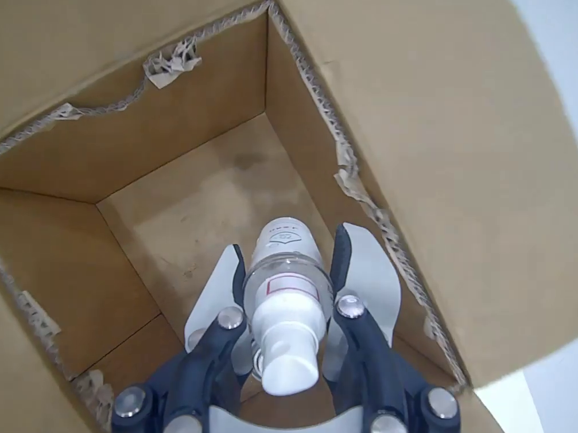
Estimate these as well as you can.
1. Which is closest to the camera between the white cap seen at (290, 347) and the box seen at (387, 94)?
The white cap
